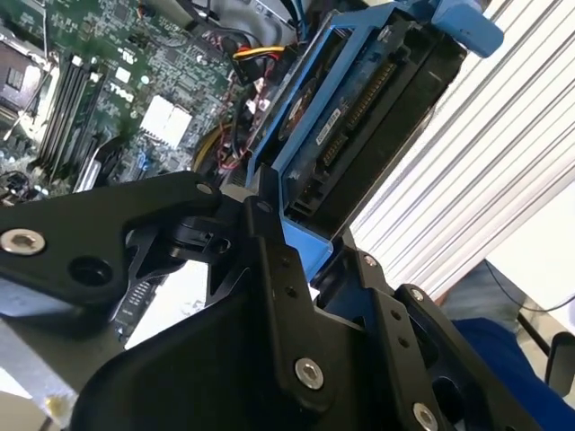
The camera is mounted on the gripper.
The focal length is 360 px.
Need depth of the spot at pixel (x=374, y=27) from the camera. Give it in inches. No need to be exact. about 5 in
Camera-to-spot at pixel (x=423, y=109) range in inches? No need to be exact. about 5 in
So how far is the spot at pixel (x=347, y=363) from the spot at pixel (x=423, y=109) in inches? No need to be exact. about 3 in
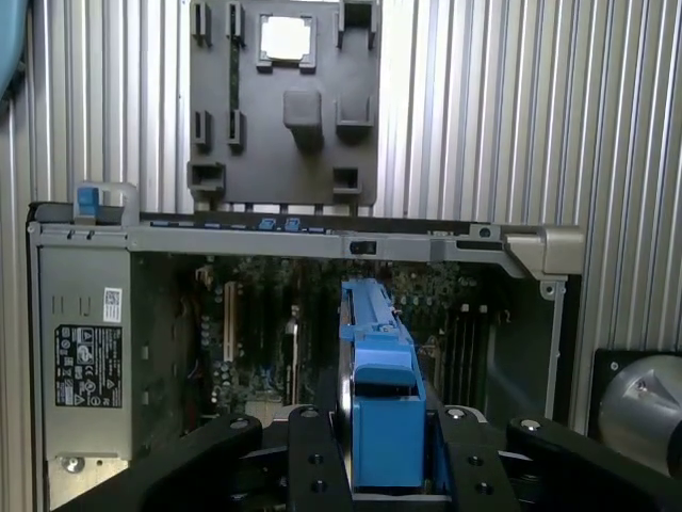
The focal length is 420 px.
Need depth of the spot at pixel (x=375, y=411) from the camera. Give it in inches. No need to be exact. about 5 in
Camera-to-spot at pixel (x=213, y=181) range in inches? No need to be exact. about 18 in
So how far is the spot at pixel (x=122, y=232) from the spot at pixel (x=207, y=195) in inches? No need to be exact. about 6 in
